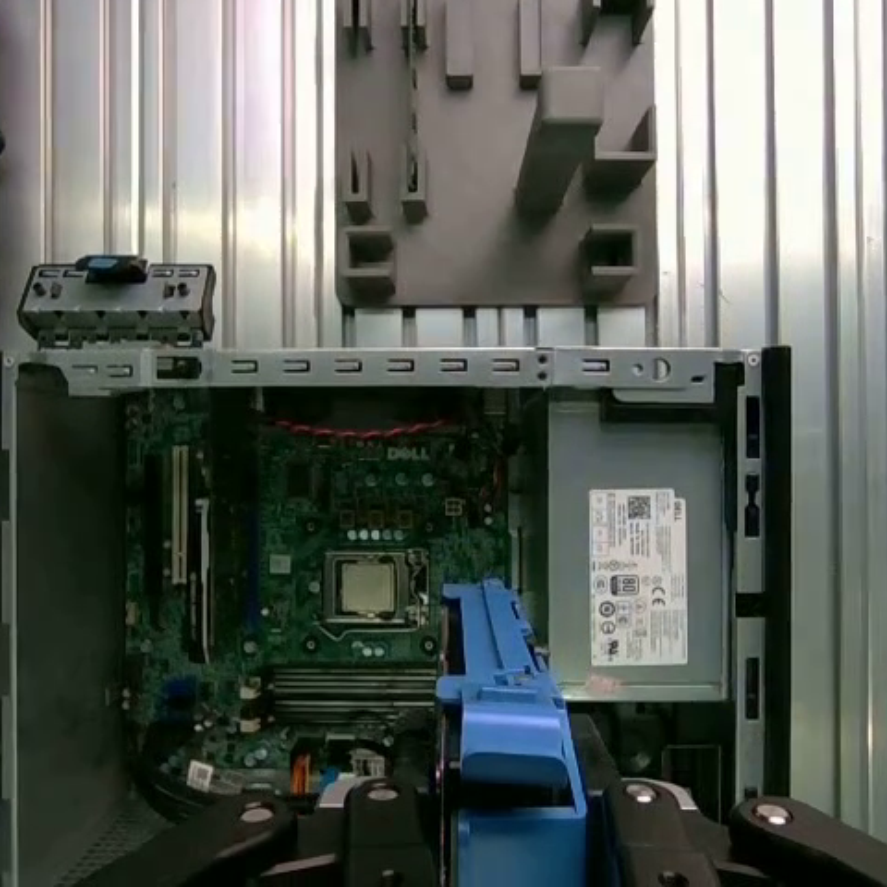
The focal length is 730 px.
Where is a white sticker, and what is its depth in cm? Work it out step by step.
Location: (638, 575)
Opposite edges: (636, 489), (640, 667)
Apparent size = sqrt((640 - 636)**2 + (667 - 489)**2) = 178 px
Real size ~ 7.8 cm
Depth = focal length * real size / apparent size = 730 * 7.8 / 178 = 32.0 cm
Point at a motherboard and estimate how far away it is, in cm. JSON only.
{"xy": [344, 557], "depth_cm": 45.7}
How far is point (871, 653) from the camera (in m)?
0.479
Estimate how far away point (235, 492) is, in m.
0.425
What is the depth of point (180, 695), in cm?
45.4
